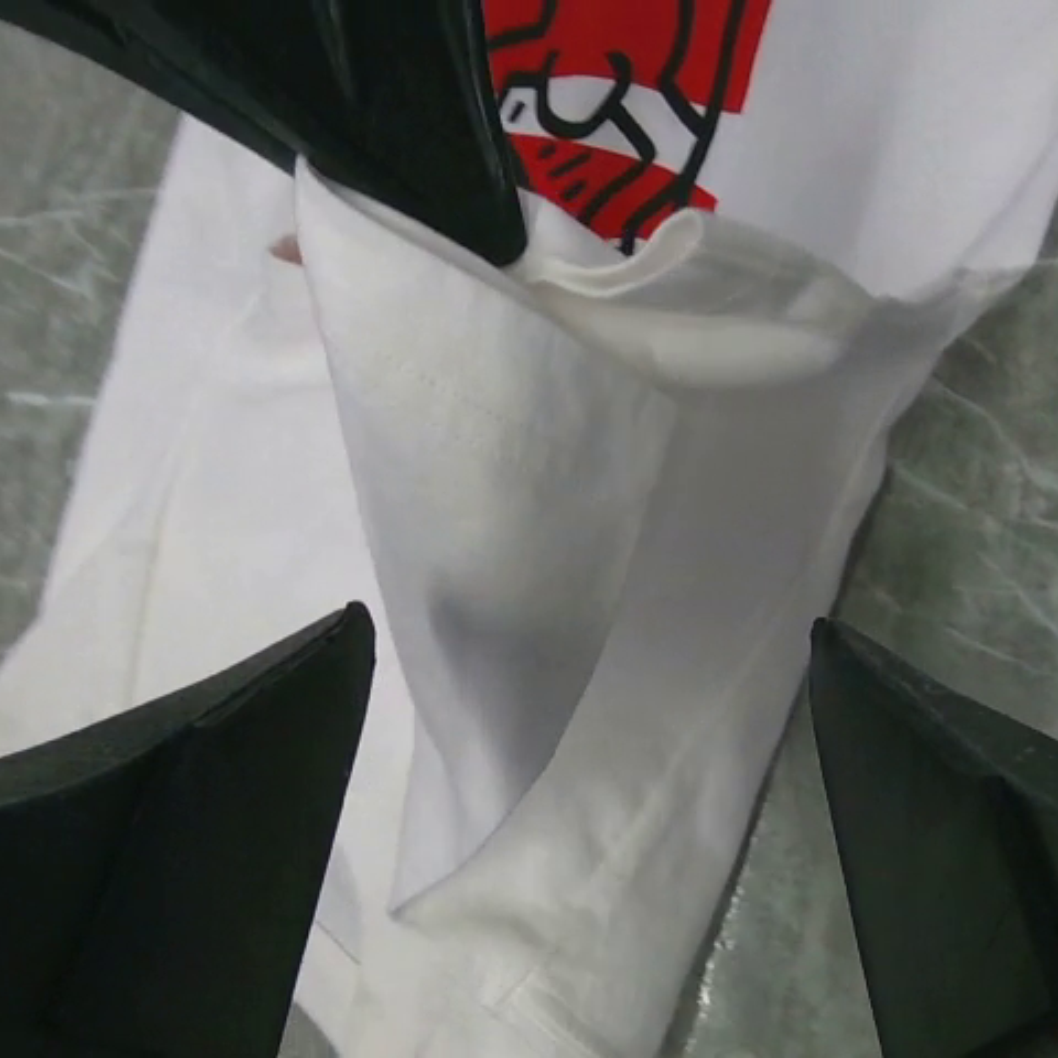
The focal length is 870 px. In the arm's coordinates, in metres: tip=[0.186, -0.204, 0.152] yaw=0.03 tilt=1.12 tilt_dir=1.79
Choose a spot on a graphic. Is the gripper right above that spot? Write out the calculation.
Graphic: pixel (618, 89)
Spot straight below the gripper: (765, 672)
Error right in the image ≈ -0.049 m
Error up in the image ≈ 0.220 m
Image right, in the arm's axes = (cos(yaw), sin(yaw)) = (cos(0.03), sin(0.03)) = (1.000, 0.030)
Image up, in the arm's axes = (-sin(yaw), cos(yaw)) = (-0.030, 1.000)
Move = error right × image right + error up × image up = -0.049 × (1.000, 0.030) + 0.220 × (-0.030, 1.000) = (-0.056, 0.219) m
New position = tip + move = (0.186, -0.204) + (-0.056, 0.219) = (0.130, 0.015) m
Length of the move = √((-0.056)² + 0.219²) = 0.226 m
Lined up (within 0.02 m)? 0.226 ≥ 0.02, so no
